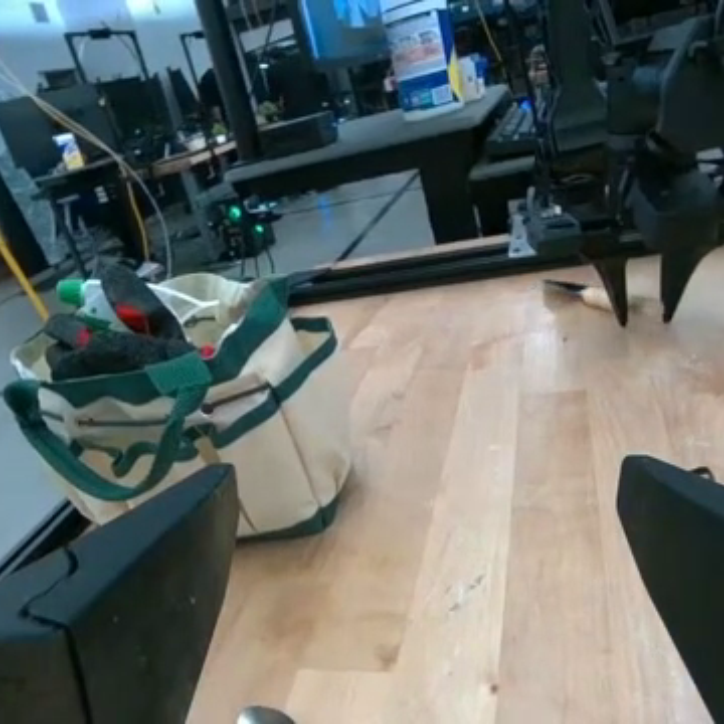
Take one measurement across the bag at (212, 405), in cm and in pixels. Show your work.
Real size ≈ 18.3 cm
Endpoints: (9, 405), (346, 405)
Size in the image = 346 - 9 = 337 px
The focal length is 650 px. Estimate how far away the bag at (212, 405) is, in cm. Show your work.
Depth = focal length × real size / size in the image = 650 × 18.3 / 337 = 35.3 cm
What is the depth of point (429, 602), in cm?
32.4
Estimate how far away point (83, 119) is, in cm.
446.0
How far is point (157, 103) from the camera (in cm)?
463.5
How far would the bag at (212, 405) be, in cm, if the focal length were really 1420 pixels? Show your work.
Depth = focal length × real size / size in the image = 1420 × 18.3 / 337 = 77.1 cm
